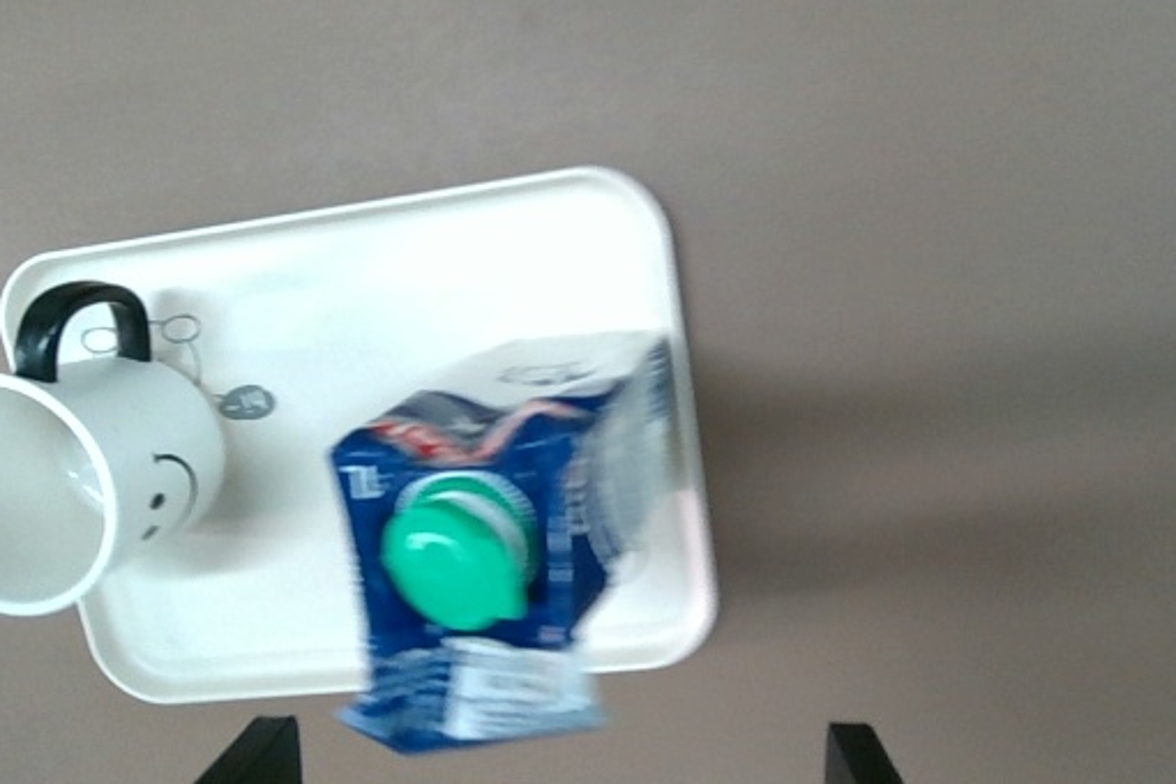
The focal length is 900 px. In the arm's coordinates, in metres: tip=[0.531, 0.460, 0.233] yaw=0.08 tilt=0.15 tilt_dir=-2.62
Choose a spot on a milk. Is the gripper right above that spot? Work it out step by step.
Milk: at (476, 556)
Going straight down, the gripper lands at: (669, 466)
Error right in the image ≈ -0.025 m
Error up in the image ≈ 0.026 m (measured parallel to the ground, though from here the point appears below the landing spot)
Image right, in the arm's axes = (cos(yaw), sin(yaw)) = (cos(0.08), sin(0.08)) = (0.997, 0.080)
Image up, in the arm's axes = (-sin(yaw), cos(yaw)) = (-0.080, 0.997)
Move = error right × image right + error up × image up = -0.025 × (0.997, 0.080) + 0.026 × (-0.080, 0.997) = (-0.027, 0.024) m
New position = tip + move = (0.531, 0.460) + (-0.027, 0.024) = (0.504, 0.484) m
Distance to move = √((-0.027)² + 0.024²) = 0.036 m
Lined up (within 0.02 m)? 0.036 ≥ 0.02, so no
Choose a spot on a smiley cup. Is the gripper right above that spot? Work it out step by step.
Smiley cup: at (61, 487)
Going straight down, the gripper lands at: (669, 466)
Error right in the image ≈ -0.275 m
Error up in the image ≈ -0.010 m
Image right, in the arm's axes = (cos(yaw), sin(yaw)) = (cos(0.08), sin(0.08)) = (0.997, 0.080)
Image up, in the arm's axes = (-sin(yaw), cos(yaw)) = (-0.080, 0.997)
Move = error right × image right + error up × image up = -0.275 × (0.997, 0.080) + (-0.010) × (-0.080, 0.997) = (-0.273, -0.032) m
New position = tip + move = (0.531, 0.460) + (-0.273, -0.032) = (0.258, 0.428) m
Distance to move = √((-0.273)² + (-0.032)²) = 0.275 m
Lined up (within 0.02 m)? 0.275 ≥ 0.02, so no
